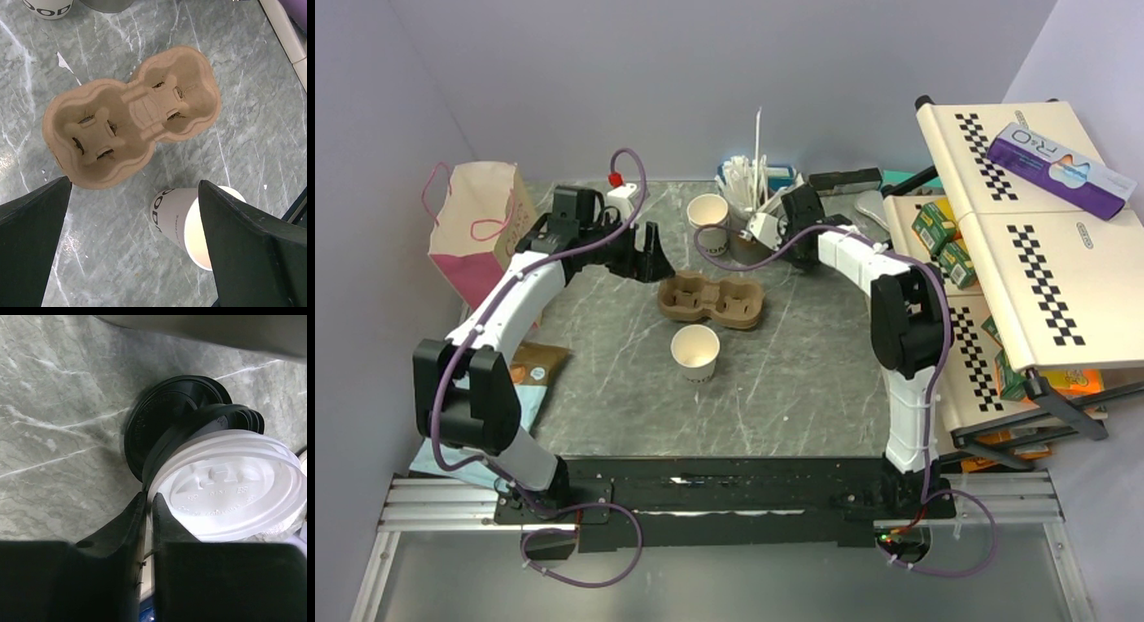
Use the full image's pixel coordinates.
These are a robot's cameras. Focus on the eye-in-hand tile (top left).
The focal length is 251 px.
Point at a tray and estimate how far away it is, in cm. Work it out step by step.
Position in the image: (131, 115)
Edges: (118, 80), (150, 158)
Size in the image = √((150 − 118)² + (158 − 80)²) = 84 px
True size ≈ 9.0 cm
Depth = focal length × true size / size in the image = 251 × 9.0 / 84 = 26.9 cm
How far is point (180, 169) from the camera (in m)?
0.374
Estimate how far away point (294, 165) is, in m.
0.478
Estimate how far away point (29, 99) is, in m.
0.294
